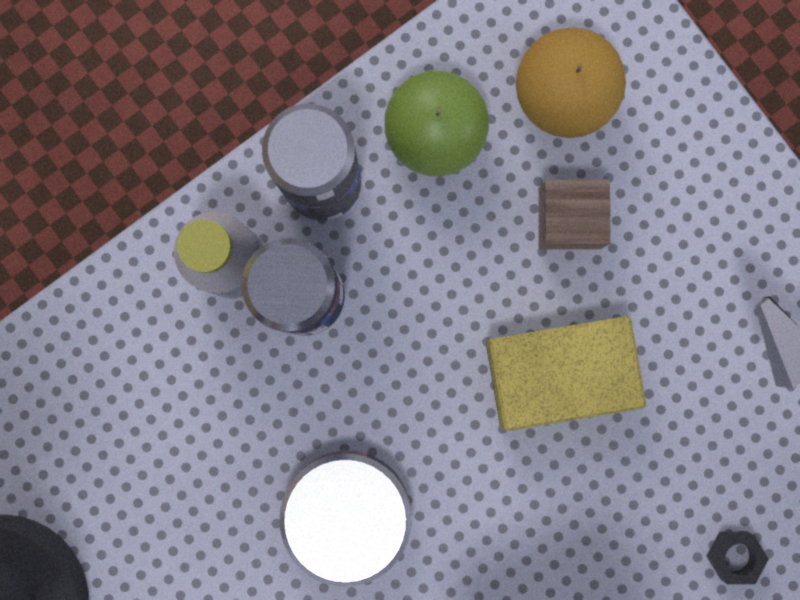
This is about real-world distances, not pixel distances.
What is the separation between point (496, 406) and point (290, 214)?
19.0cm

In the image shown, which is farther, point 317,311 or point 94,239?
point 94,239

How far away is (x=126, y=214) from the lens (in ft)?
5.194

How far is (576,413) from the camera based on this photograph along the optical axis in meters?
0.777

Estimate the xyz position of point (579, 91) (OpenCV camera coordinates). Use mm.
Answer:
(112, -131, 762)

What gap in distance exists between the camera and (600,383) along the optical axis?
77.8 cm

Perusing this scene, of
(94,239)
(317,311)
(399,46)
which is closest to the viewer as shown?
(317,311)

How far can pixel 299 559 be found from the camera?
0.777 meters

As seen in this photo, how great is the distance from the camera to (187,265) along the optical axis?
27.24 inches

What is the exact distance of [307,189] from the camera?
0.689 meters

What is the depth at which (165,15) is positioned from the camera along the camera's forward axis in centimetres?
159.6

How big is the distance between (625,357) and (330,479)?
0.204 meters

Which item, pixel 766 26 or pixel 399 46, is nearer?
pixel 399 46

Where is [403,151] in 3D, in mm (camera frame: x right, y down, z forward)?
(2, -95, 777)

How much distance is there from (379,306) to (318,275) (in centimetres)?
13.8

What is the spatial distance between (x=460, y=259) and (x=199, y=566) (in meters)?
0.269

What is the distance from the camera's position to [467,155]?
777 mm

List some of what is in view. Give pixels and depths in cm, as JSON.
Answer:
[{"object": "can", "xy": [313, 161], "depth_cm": 68.9}, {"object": "block", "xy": [574, 214], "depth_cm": 78.1}]
